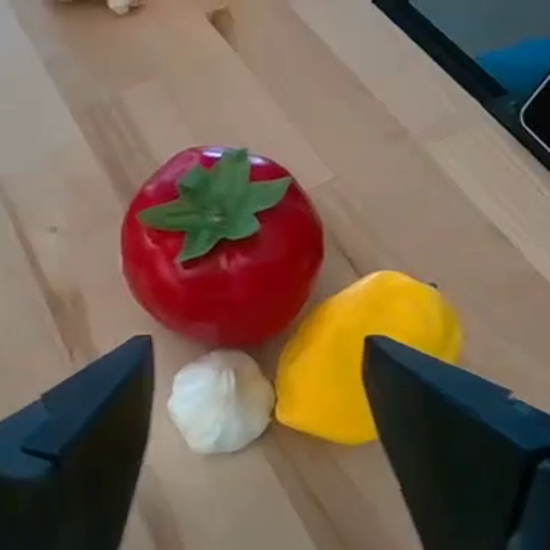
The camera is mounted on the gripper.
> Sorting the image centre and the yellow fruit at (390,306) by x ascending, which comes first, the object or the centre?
The centre.
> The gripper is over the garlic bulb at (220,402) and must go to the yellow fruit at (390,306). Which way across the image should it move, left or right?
Right.
